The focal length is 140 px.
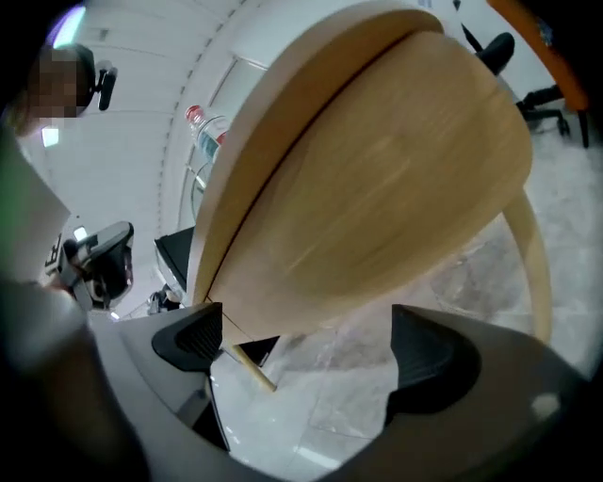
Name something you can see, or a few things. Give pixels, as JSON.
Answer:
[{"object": "leg", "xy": [535, 274]}]

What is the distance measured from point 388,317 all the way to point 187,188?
3061mm

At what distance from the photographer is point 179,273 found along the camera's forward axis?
2.259ft

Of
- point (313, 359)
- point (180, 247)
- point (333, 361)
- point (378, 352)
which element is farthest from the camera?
point (180, 247)

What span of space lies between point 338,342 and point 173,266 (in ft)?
3.292

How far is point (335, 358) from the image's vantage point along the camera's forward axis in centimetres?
45.6

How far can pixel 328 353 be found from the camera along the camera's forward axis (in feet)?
1.638

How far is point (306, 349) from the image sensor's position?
0.600 meters

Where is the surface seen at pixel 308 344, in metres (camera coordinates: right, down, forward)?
(0.018, 0.549, 0.631)

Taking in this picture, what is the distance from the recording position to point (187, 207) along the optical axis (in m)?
2.181

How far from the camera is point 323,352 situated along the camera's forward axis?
1.712 feet

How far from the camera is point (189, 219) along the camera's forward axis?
7.497ft

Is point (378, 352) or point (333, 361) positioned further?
point (333, 361)

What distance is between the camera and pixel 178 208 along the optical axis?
2.264m

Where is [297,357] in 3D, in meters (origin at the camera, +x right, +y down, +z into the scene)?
(-0.040, 0.606, 0.593)

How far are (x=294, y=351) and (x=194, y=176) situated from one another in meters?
2.635

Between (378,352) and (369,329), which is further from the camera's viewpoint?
(369,329)

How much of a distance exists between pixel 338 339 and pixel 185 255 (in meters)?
1.027
